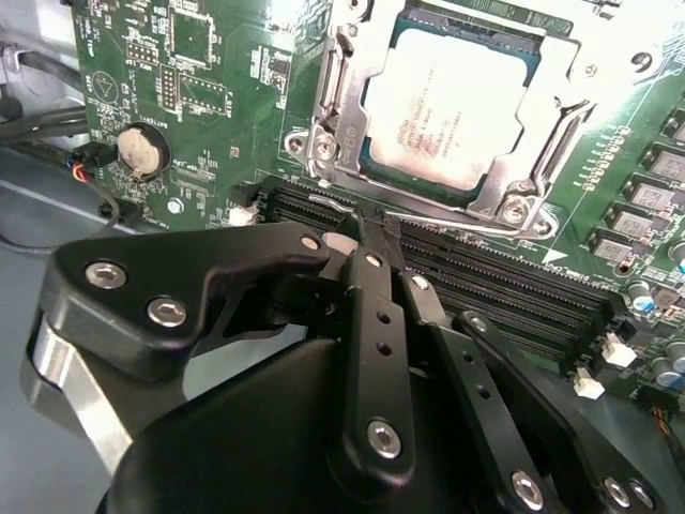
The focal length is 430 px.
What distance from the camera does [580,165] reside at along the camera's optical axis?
135mm

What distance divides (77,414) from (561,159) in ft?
0.456

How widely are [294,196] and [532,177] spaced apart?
0.086 m

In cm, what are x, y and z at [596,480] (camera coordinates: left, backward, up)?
(-4.7, -7.7, -4.2)

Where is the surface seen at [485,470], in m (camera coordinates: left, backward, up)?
(-0.023, -0.068, -0.035)

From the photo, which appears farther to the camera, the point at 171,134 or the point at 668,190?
the point at 171,134

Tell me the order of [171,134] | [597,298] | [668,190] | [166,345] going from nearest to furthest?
[166,345] → [668,190] → [597,298] → [171,134]

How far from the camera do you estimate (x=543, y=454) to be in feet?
0.301

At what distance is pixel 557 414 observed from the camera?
0.093 meters

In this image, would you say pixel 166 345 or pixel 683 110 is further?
pixel 683 110

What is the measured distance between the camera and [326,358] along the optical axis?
0.083 meters

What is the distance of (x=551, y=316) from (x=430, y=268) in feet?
0.164

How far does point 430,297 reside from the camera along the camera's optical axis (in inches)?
4.78

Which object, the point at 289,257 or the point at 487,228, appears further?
the point at 487,228

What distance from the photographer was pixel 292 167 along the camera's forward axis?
0.166 m

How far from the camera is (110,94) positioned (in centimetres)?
17.2

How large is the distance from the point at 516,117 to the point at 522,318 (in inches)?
3.19

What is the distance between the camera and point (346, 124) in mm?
143

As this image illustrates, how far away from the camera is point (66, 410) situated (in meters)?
0.071

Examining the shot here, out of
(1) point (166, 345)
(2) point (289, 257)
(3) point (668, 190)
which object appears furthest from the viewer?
(3) point (668, 190)

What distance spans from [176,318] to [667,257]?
0.156 m

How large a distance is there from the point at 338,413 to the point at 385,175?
9.9 cm

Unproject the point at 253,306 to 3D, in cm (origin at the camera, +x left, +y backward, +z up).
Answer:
(2.2, -10.6, -1.3)
